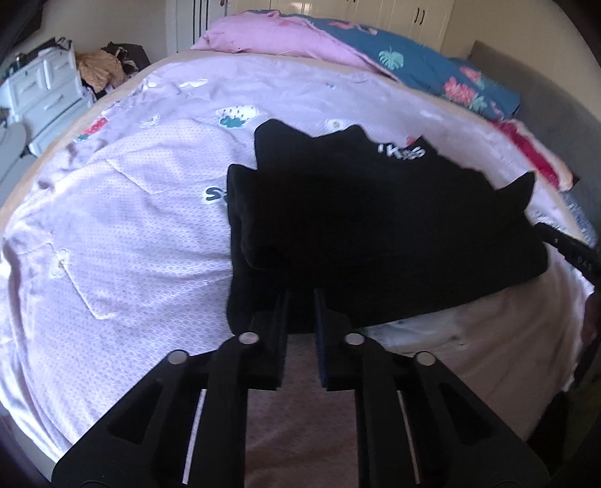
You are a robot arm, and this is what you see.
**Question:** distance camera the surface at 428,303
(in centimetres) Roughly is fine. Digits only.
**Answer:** 16

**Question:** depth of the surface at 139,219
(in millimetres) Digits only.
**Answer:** 176

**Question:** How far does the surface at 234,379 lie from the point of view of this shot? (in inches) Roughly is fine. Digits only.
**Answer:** 2

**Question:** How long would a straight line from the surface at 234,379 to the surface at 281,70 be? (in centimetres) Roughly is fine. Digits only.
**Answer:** 62

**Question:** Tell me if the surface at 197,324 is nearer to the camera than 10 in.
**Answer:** Yes

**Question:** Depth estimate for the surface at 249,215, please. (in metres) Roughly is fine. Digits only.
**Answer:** 0.15

